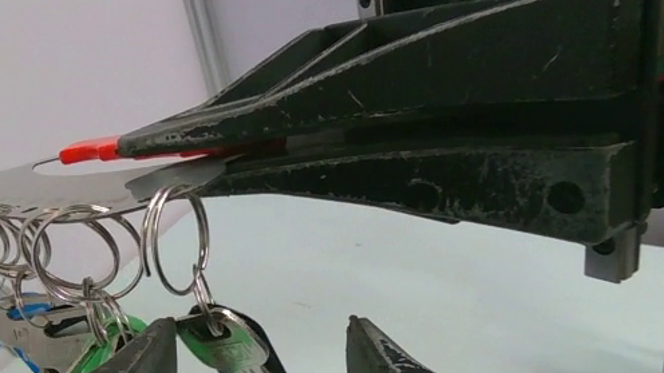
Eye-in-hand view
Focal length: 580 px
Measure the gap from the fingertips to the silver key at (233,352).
0.009 m
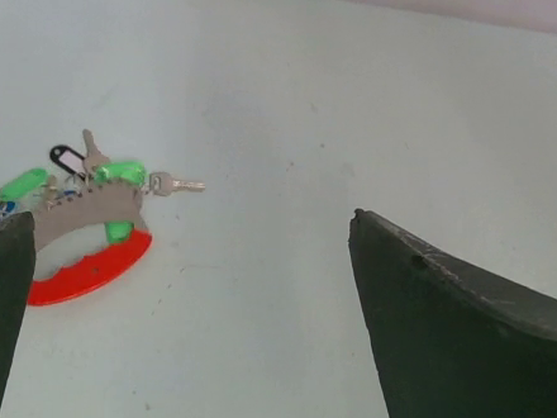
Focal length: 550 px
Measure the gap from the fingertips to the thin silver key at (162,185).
0.365 m
